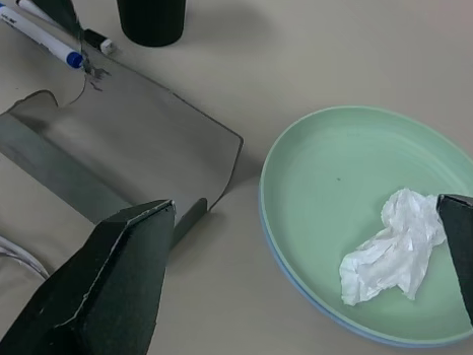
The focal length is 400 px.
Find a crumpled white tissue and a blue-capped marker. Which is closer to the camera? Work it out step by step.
Crumpled white tissue: at (392, 244), depth ≈ 28.5 cm
Blue-capped marker: at (30, 30), depth ≈ 35.3 cm
Comparison: 28.5 < 35.3
Answer: crumpled white tissue
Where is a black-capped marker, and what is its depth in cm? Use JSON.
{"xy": [95, 40], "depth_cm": 35.4}
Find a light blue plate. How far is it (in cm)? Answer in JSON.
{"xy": [374, 337], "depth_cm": 23.7}
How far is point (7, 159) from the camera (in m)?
0.285
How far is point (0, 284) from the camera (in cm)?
23.9
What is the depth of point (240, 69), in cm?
38.0
